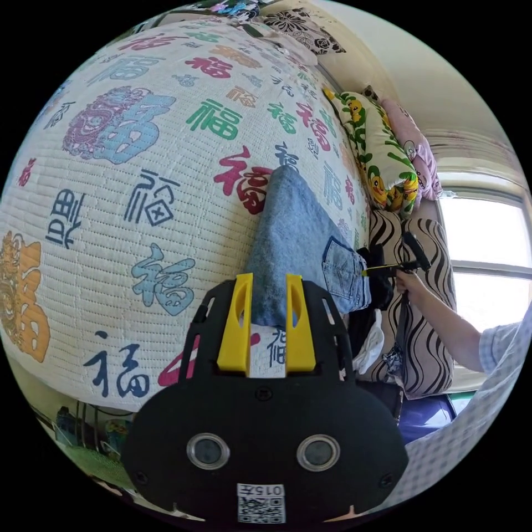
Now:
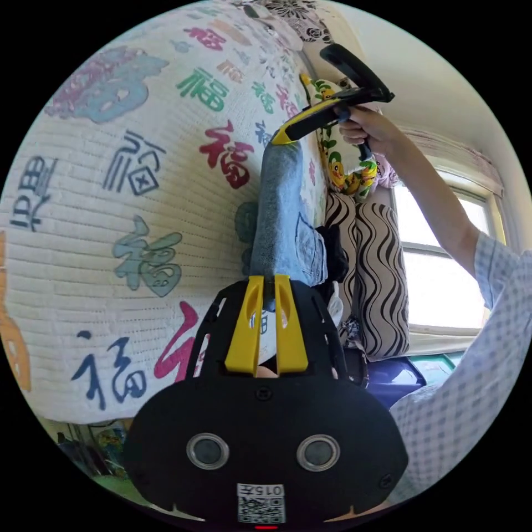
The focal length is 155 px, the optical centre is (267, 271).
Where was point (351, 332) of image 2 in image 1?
[392, 365]
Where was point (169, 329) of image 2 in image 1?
[178, 345]
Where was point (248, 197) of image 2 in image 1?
hidden
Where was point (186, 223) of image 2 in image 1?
[200, 249]
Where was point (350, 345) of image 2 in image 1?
[389, 380]
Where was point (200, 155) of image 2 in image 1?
[215, 185]
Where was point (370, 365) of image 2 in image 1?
[406, 404]
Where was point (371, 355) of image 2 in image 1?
[410, 392]
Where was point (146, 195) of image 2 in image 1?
[162, 225]
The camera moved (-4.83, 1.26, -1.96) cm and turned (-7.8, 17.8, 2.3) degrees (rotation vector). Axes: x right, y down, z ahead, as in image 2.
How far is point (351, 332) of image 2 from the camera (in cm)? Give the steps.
In image 1: (392, 365)
Lens distortion: too large to triangulate
Depth by eye ≈ 92.9 cm
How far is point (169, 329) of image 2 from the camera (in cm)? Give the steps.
In image 1: (178, 345)
Lens distortion: too large to triangulate
Depth by eye ≈ 17.6 cm
